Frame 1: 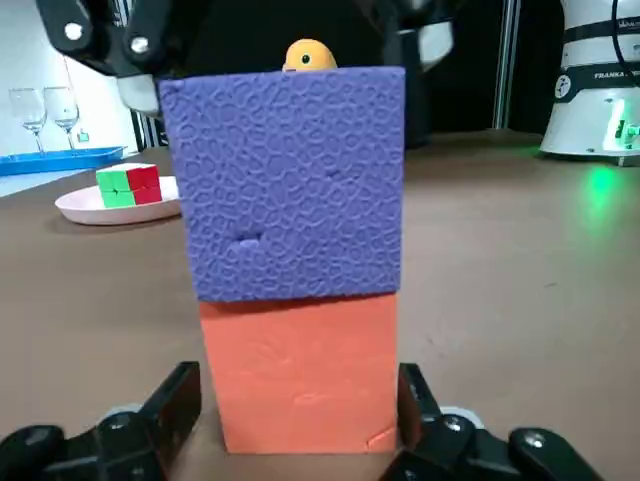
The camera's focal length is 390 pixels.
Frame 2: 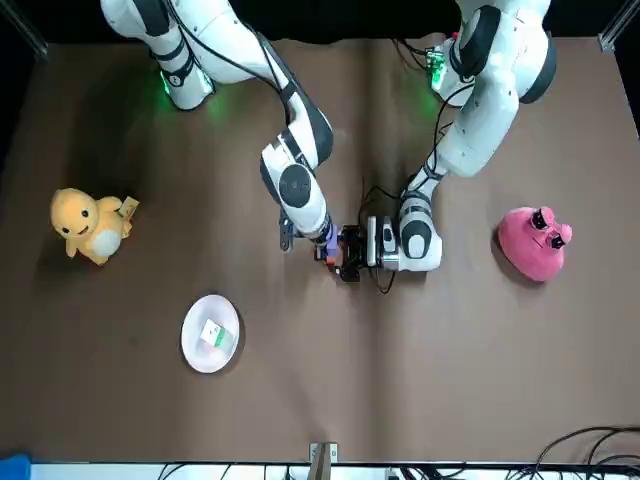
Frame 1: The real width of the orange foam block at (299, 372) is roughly 2.4 inches.
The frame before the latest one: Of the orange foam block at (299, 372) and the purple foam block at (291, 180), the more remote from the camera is the orange foam block.
